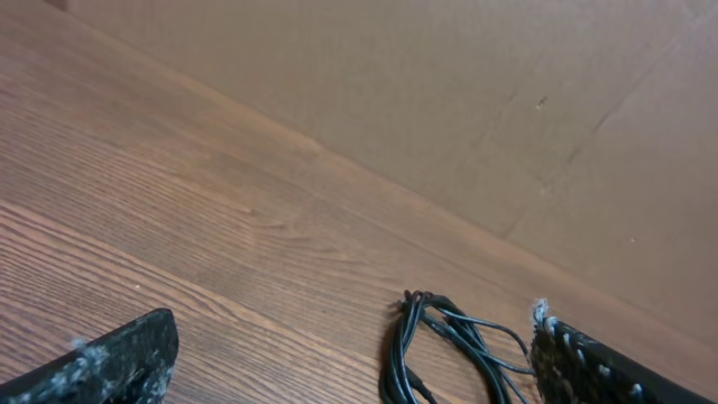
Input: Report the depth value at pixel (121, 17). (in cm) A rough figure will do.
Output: About 54 cm from the camera.
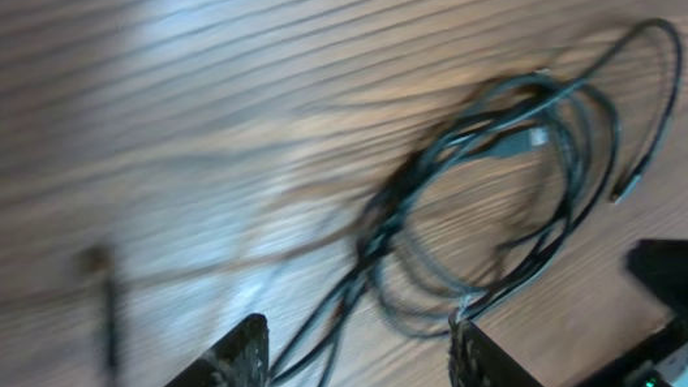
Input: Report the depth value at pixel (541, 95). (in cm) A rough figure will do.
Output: About 24 cm from the camera.
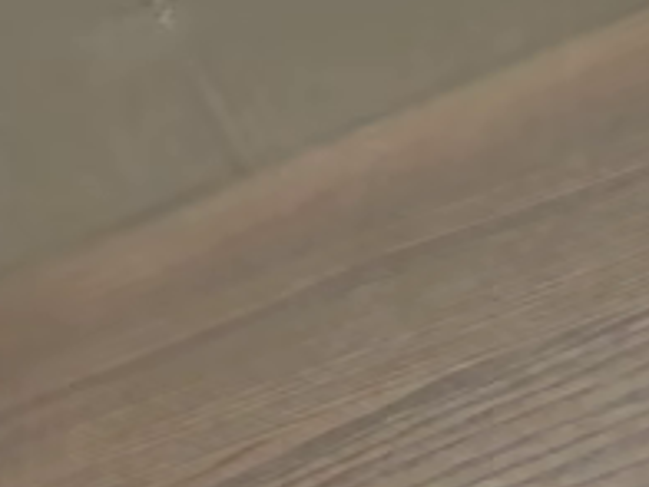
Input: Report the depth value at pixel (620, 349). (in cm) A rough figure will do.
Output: About 38 cm from the camera.
